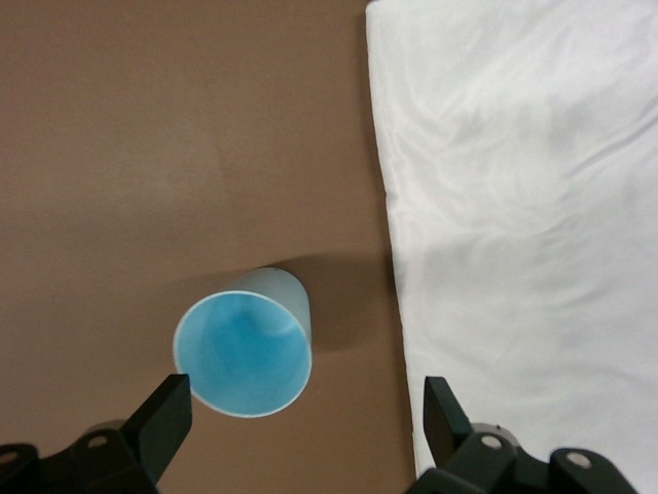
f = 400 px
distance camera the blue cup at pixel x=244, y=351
27.7 cm, roughly.
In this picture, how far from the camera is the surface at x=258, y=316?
That's 29.9 cm.
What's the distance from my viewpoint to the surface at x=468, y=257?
The depth is 27.4 cm.
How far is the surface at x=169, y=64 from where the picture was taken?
Depth: 26.0 cm.
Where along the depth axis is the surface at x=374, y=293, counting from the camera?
About 29.1 cm.
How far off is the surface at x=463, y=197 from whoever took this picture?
26.4 cm or so.
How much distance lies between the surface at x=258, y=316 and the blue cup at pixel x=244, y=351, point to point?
It comes to 3.1 cm.
